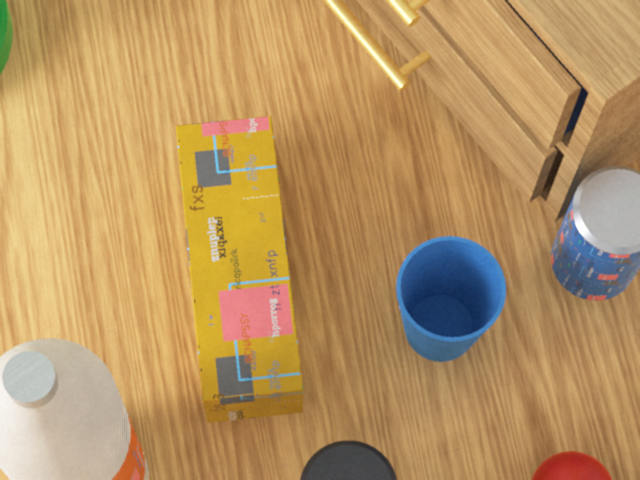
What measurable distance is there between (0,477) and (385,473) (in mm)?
303

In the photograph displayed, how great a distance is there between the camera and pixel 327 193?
138.1cm

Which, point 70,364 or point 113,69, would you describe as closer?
point 70,364

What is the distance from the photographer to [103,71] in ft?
4.63

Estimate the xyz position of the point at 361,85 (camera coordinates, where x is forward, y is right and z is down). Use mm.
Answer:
(1410, 33, -122)

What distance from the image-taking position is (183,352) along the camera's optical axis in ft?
4.40

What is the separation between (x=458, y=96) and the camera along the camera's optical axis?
1.35 meters

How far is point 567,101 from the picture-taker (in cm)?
117.7

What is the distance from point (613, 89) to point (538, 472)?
29.2cm

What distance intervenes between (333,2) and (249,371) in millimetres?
296

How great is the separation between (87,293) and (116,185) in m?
0.09

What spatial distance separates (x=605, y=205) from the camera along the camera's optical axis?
49.26 inches

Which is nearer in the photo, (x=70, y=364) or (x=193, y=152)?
(x=70, y=364)

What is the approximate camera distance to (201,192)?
4.279 ft

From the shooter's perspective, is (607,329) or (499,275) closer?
(499,275)

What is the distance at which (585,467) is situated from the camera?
49.69 inches

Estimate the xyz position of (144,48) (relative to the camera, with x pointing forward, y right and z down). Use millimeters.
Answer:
(1418, -139, -152)
